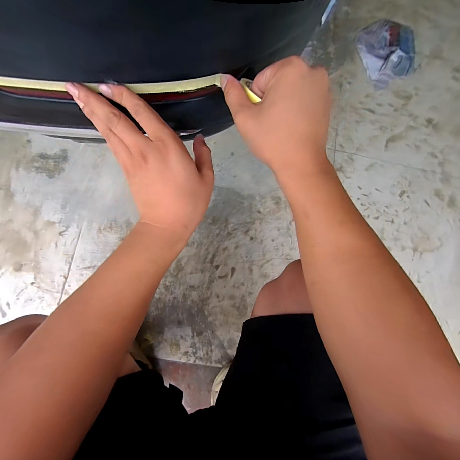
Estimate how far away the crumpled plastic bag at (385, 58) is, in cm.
87.7
